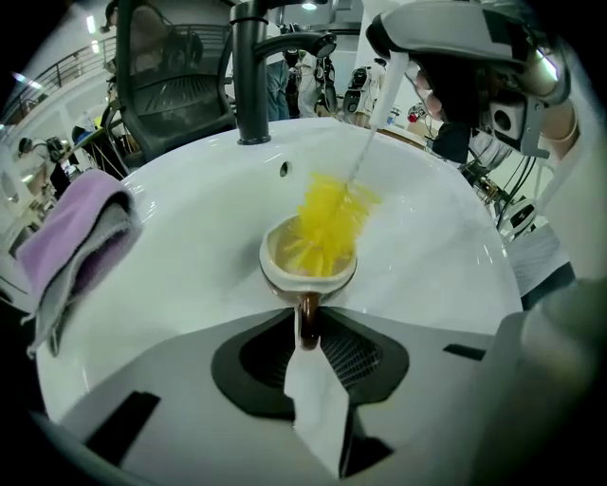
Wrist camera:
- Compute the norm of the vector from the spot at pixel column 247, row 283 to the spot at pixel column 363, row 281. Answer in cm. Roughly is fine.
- 15 cm.
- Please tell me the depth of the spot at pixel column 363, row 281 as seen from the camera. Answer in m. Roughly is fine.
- 0.18 m.
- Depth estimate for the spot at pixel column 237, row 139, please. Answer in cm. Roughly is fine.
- 17 cm.
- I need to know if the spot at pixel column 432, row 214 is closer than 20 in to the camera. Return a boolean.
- True
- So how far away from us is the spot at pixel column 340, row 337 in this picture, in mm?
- 77 mm.
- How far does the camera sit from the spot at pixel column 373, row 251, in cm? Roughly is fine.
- 21 cm.
